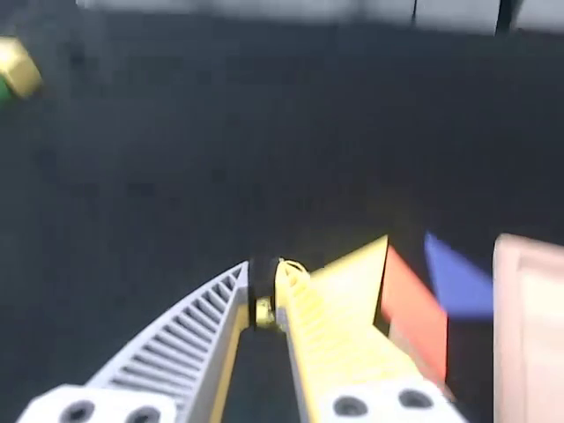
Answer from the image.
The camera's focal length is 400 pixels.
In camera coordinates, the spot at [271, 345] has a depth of 0.224 metres.
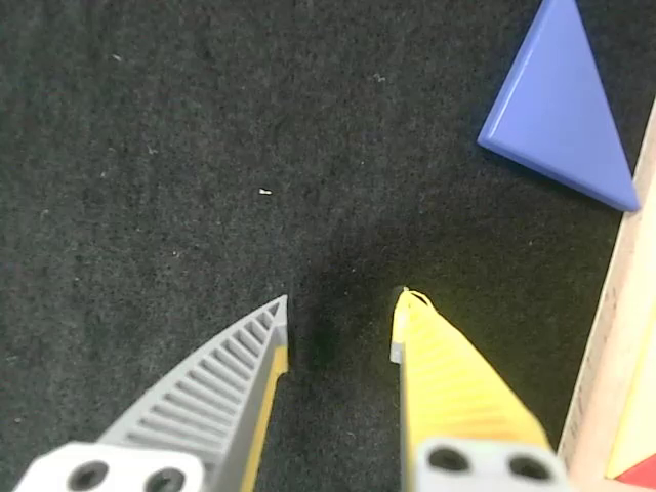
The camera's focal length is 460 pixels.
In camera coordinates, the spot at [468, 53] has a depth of 0.131 metres.
